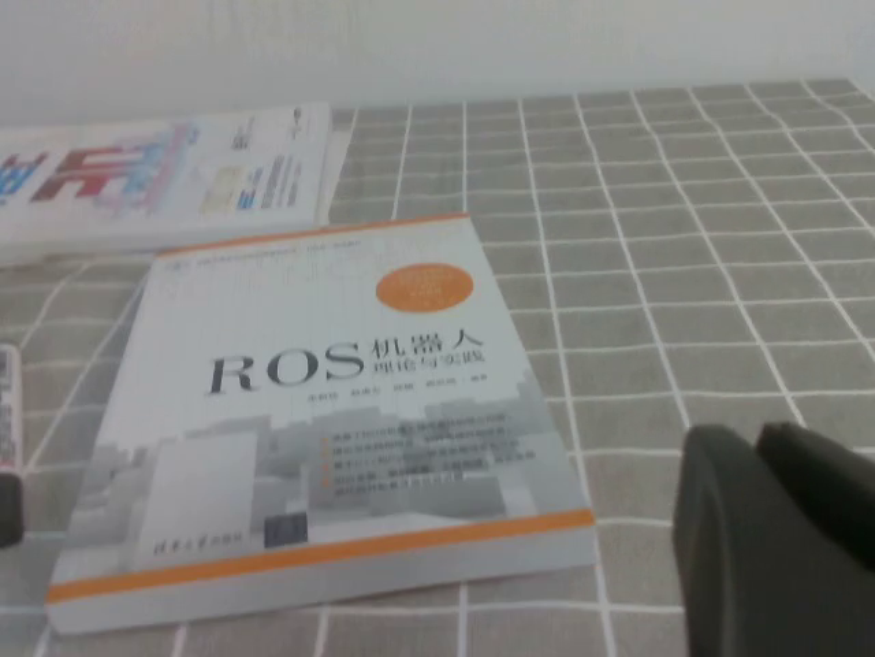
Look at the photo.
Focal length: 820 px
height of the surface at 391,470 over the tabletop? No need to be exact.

It's 1 inch up.

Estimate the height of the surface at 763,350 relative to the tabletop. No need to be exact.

It's 0 inches up.

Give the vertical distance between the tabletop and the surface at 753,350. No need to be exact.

It's 0 inches up.

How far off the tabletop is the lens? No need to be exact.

The camera is at 9 inches.

